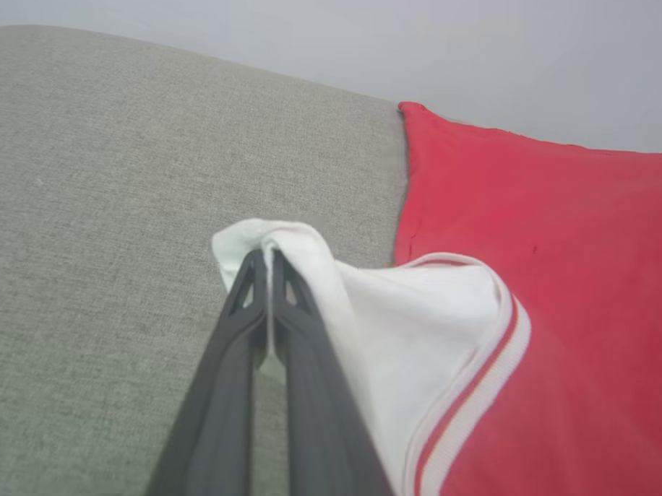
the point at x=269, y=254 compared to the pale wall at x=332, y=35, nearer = The point.
